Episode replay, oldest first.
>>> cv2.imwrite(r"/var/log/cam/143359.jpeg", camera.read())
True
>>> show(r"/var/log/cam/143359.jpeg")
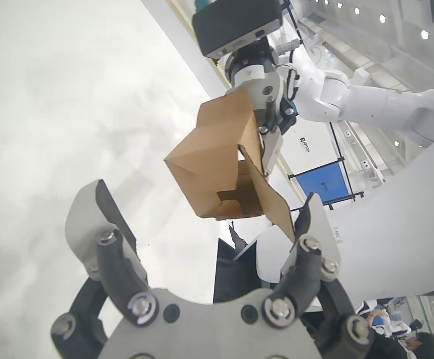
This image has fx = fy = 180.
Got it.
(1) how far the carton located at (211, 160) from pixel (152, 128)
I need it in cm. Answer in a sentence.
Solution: The estimated distance from pixel (152, 128) to the carton located at (211, 160) is 26.2 centimetres.
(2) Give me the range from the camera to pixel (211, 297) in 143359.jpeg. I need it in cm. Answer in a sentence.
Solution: The estimated depth of pixel (211, 297) in 143359.jpeg from the camera is 34.9 centimetres.
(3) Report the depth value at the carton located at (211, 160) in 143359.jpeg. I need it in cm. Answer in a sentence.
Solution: Along the camera's viewing axis, the carton located at (211, 160) in 143359.jpeg is 15.6 centimetres out.
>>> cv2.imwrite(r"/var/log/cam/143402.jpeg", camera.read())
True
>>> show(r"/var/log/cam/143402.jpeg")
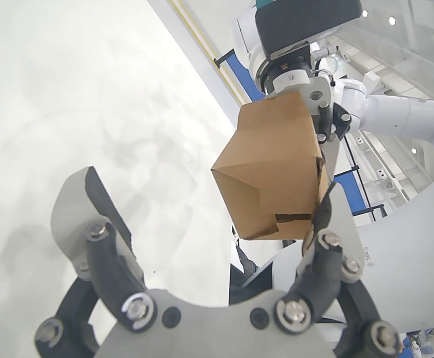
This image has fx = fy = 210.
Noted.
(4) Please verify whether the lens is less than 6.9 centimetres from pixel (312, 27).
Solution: Nope.
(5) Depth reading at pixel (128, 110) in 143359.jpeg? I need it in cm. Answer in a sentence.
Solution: In camera coordinates, pixel (128, 110) in 143359.jpeg has a depth of 33.2 centimetres.
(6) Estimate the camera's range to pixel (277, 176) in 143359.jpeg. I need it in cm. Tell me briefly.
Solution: The depth of pixel (277, 176) in 143359.jpeg is 345.3 centimetres.
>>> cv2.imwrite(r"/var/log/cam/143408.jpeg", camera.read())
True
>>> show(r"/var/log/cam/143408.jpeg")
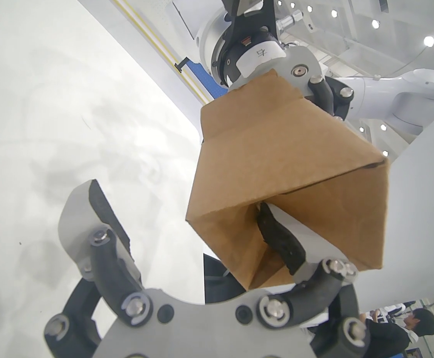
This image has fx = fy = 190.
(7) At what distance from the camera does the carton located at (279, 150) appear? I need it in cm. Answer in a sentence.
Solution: Relative to the camera, the carton located at (279, 150) sits at a depth of 8.4 centimetres.
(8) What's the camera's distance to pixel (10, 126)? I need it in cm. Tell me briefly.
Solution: Pixel (10, 126) sits 18.5 centimetres from the camera.
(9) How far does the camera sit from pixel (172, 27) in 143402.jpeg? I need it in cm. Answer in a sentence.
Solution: In camera coordinates, pixel (172, 27) in 143402.jpeg has a depth of 214.2 centimetres.
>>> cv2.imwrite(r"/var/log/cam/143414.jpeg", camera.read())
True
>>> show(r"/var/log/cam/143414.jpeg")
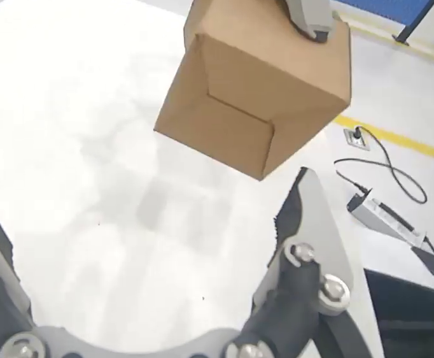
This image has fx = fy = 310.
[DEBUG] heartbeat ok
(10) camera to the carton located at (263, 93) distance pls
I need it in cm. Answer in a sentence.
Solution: The distance between the lens and the carton located at (263, 93) is 16.2 centimetres.
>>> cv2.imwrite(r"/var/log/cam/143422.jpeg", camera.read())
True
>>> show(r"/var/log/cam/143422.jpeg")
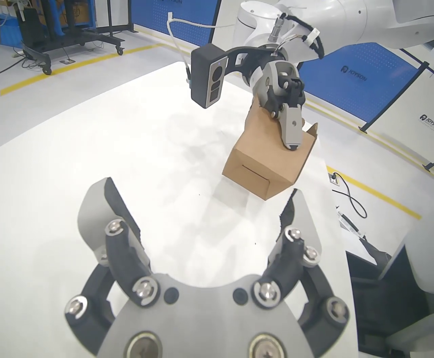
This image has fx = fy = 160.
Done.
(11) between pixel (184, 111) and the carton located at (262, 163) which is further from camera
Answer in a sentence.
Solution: In terms of distance to the camera, between pixel (184, 111) and the carton located at (262, 163) the larger belongs to pixel (184, 111).
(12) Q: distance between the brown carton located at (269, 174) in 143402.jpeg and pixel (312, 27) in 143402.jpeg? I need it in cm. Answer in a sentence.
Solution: The distance from the brown carton located at (269, 174) in 143402.jpeg to pixel (312, 27) in 143402.jpeg is 10.3 centimetres.
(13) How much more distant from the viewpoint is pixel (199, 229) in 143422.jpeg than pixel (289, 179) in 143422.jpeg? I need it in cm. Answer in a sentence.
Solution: The offset in depth of pixel (199, 229) in 143422.jpeg relative to pixel (289, 179) in 143422.jpeg is 5.5 centimetres.
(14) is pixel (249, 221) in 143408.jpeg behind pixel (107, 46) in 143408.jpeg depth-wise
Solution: Nope.
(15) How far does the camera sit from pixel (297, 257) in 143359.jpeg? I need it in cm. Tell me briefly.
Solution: Measured from the camera, pixel (297, 257) in 143359.jpeg is 7.8 centimetres away.
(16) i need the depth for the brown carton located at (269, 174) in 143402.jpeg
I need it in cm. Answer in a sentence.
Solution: From where the picture was taken, the brown carton located at (269, 174) in 143402.jpeg is about 14.5 centimetres away.
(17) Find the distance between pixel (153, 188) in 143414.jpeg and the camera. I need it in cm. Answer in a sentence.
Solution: The range from the camera to pixel (153, 188) in 143414.jpeg is 33.2 centimetres.
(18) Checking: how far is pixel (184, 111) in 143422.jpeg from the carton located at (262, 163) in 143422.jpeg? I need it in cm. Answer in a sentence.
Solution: Going straight from pixel (184, 111) in 143422.jpeg to the carton located at (262, 163) in 143422.jpeg covers 30.4 centimetres.
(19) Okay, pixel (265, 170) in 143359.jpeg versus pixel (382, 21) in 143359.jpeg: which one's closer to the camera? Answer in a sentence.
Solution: Of pixel (265, 170) in 143359.jpeg and pixel (382, 21) in 143359.jpeg, the lower depth value goes to pixel (265, 170) in 143359.jpeg.
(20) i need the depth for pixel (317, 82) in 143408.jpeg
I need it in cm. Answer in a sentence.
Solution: Pixel (317, 82) in 143408.jpeg has a depth from the camera of 12.5 centimetres.
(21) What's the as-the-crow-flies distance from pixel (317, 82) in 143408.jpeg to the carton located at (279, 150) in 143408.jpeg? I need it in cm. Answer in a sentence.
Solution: As the crow flies, pixel (317, 82) in 143408.jpeg to the carton located at (279, 150) in 143408.jpeg is 7.7 centimetres.
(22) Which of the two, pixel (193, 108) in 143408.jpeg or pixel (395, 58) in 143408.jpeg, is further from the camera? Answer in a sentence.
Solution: When pixel (193, 108) in 143408.jpeg and pixel (395, 58) in 143408.jpeg are compared by camera distance, the farther is pixel (395, 58) in 143408.jpeg.
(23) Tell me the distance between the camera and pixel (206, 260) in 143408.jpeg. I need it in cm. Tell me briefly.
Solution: Pixel (206, 260) in 143408.jpeg is at a depth of 76.2 centimetres.
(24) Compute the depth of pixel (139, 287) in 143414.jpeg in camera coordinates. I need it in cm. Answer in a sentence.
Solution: As far as I can tell, pixel (139, 287) in 143414.jpeg is 26.2 centimetres from the camera.
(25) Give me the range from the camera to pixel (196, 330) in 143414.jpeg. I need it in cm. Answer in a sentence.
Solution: Along the camera's viewing axis, pixel (196, 330) in 143414.jpeg is 26.1 centimetres out.
